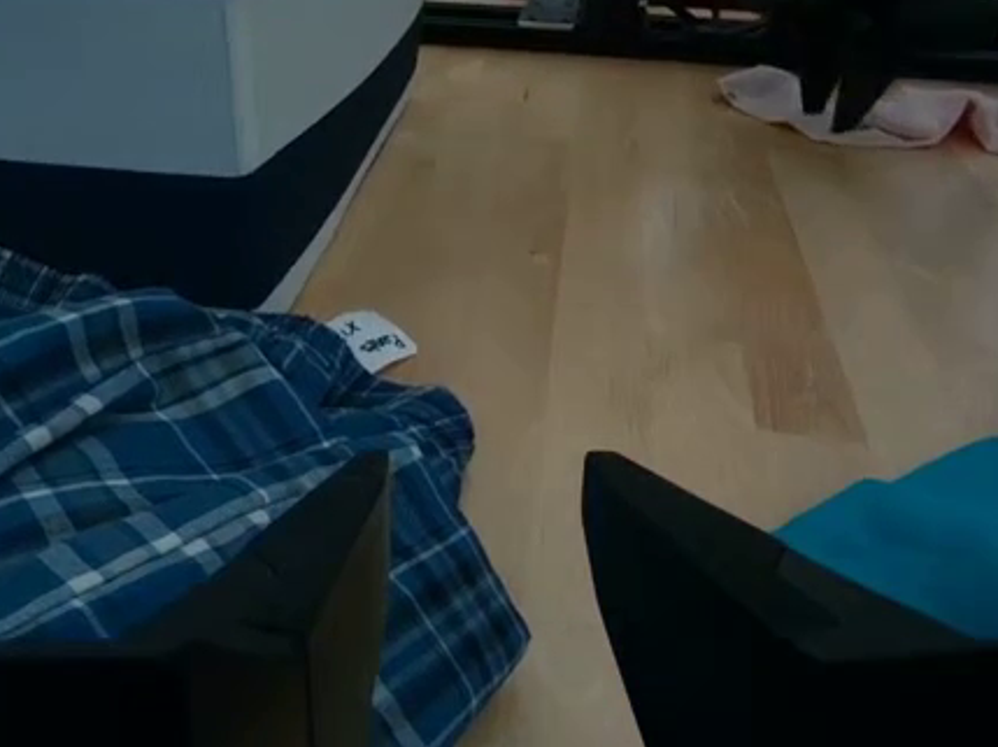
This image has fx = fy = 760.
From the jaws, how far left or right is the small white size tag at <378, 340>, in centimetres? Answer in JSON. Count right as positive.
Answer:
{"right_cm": -3.1}
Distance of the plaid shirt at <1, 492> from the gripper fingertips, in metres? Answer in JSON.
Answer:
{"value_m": 0.109}
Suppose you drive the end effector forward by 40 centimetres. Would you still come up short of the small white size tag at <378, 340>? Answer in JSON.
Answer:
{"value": false}
